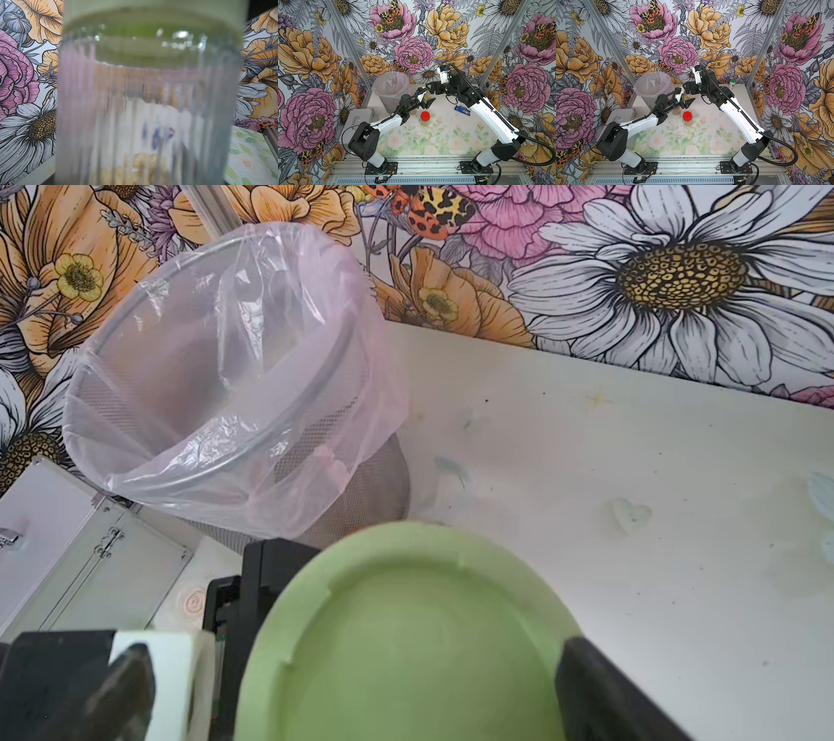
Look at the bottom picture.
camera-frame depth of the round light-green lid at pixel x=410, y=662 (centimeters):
10
